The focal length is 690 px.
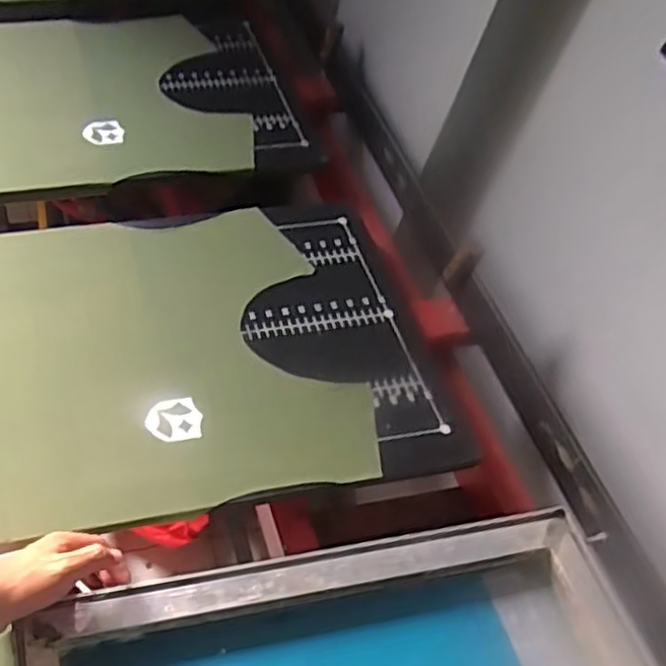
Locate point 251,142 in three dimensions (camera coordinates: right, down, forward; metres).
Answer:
(-0.120, -0.259, 0.967)

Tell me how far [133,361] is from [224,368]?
0.099m

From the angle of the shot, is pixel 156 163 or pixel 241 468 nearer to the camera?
pixel 241 468

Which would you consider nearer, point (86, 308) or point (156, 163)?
point (86, 308)

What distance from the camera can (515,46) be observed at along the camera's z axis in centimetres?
88.9

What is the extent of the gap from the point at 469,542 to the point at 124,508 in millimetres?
316

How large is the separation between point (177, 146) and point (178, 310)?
279mm

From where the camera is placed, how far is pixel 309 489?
66.9 centimetres

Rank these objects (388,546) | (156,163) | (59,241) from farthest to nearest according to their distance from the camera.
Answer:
1. (156,163)
2. (59,241)
3. (388,546)

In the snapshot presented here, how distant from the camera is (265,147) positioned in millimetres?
980

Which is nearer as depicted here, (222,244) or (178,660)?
(178,660)

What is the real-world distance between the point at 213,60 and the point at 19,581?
848mm

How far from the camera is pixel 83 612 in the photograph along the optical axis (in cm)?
50.9

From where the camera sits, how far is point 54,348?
0.695 metres

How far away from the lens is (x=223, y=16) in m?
1.231

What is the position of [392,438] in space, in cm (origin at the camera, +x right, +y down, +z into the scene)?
(5.4, 10.9, 72.4)

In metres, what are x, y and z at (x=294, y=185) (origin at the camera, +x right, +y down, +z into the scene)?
(-0.058, -0.191, 0.931)

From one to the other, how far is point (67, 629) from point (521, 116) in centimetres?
76.9

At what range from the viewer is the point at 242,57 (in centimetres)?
107.6

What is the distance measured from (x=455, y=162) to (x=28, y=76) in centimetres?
60.7

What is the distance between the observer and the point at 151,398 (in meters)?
0.678

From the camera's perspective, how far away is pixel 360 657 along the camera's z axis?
1.931 ft

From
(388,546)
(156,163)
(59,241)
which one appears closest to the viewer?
(388,546)
